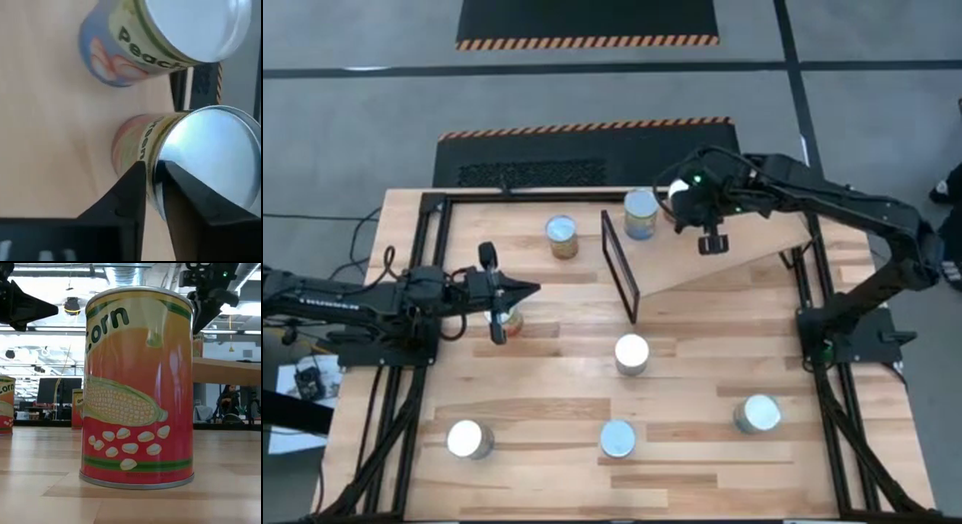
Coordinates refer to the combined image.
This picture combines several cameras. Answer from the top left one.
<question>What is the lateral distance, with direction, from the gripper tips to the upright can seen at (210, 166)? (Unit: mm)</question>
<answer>29 mm to the right</answer>
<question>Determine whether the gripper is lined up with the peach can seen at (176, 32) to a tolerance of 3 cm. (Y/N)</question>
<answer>N</answer>
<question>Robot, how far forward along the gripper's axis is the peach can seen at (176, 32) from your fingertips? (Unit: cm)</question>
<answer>1.5 cm</answer>
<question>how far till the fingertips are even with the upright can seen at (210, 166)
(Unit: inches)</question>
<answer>0.4 in</answer>
